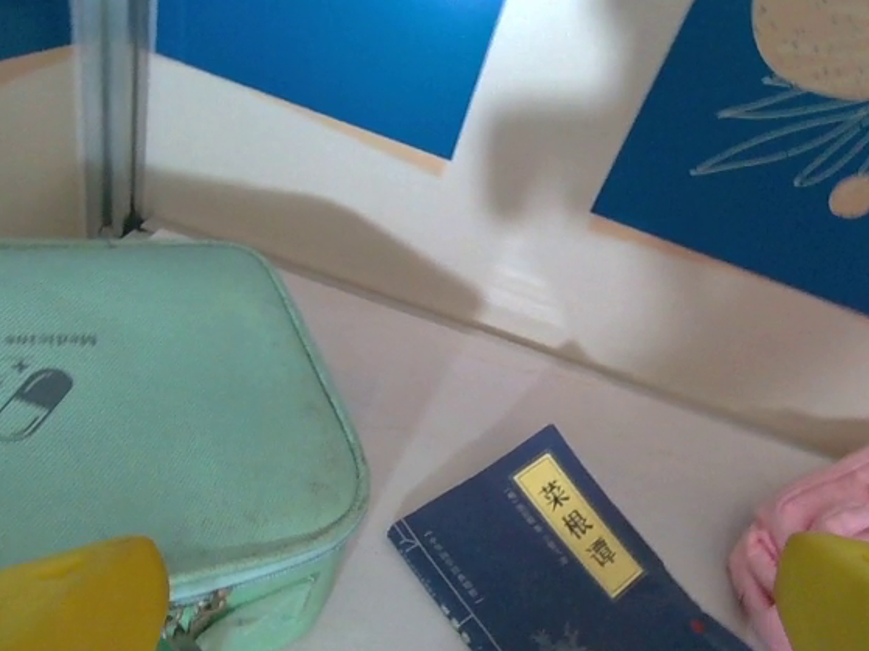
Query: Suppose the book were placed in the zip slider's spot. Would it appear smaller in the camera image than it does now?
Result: no
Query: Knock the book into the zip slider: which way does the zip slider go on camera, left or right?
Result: left
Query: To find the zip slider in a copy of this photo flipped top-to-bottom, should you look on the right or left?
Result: left
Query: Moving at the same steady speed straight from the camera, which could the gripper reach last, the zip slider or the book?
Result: the book
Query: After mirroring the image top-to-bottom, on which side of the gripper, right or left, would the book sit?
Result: right
